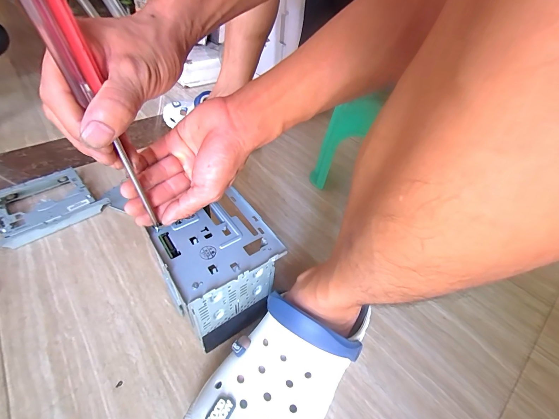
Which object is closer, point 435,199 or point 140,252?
point 435,199

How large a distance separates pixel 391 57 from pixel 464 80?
189 mm

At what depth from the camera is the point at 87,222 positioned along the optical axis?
50.9 centimetres

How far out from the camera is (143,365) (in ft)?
1.132

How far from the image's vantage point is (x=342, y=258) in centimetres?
19.6

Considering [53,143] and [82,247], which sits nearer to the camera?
[82,247]

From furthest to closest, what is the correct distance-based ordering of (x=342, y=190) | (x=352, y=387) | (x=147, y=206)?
(x=342, y=190)
(x=352, y=387)
(x=147, y=206)

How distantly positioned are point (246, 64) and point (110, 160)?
475 millimetres

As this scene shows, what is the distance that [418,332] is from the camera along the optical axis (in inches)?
15.95

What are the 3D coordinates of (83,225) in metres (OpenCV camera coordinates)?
(-0.355, 0.029, 0.505)

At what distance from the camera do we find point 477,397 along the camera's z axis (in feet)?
1.145

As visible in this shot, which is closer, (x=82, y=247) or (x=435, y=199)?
(x=435, y=199)

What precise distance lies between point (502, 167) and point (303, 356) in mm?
277

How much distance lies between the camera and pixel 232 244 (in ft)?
0.965

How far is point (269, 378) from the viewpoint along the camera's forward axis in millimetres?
284

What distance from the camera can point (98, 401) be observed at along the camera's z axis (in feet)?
1.033

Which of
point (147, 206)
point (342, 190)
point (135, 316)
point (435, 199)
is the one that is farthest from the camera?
point (342, 190)

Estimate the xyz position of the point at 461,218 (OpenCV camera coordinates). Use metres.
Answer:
(0.058, 0.003, 0.089)

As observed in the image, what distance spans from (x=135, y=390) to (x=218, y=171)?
0.916 ft

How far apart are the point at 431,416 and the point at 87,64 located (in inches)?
19.01

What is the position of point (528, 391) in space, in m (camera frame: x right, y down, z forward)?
(0.320, 0.234, 0.357)

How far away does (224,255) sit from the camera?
0.285 m

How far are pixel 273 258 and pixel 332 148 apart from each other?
338 mm
